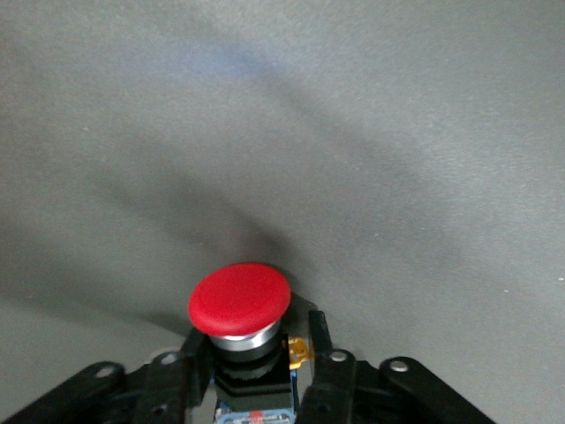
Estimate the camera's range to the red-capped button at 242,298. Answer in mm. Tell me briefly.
It's 118 mm away.
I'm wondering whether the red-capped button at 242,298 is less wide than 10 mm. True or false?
false
